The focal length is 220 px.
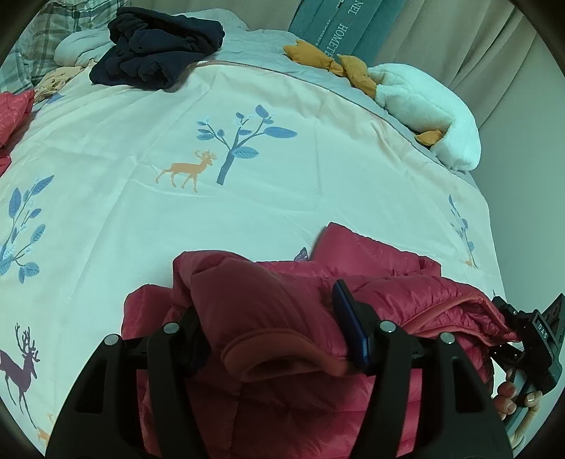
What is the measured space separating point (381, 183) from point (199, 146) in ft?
1.070

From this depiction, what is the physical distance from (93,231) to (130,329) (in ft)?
0.416

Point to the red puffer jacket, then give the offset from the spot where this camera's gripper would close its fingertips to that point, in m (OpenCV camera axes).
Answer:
(357,282), offset (0.053, 0.001, 0.009)

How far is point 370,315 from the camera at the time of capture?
8.4cm

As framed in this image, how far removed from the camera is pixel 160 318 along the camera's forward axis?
0.113 m

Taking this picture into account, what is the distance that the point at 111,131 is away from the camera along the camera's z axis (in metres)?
0.232

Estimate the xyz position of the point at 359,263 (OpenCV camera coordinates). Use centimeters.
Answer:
(7.9, 3.3, 20.7)

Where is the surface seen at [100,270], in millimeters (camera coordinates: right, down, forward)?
(-166, 36, 147)

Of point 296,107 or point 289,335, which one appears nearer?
point 289,335

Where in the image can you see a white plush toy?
[431,109]

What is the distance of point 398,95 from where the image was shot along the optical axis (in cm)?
47.2

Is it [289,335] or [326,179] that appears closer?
[289,335]

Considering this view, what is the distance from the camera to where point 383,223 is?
316mm

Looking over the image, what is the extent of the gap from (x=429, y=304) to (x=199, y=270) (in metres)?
0.150

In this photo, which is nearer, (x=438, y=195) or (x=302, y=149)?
(x=302, y=149)

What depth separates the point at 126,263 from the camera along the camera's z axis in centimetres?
16.1

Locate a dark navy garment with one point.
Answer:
[159,53]

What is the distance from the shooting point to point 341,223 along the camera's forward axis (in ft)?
0.921

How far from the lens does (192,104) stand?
327mm

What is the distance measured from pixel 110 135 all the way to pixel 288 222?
0.296m

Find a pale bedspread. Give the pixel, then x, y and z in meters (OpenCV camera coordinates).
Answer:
(247, 212), at (-0.036, -0.020, 0.239)
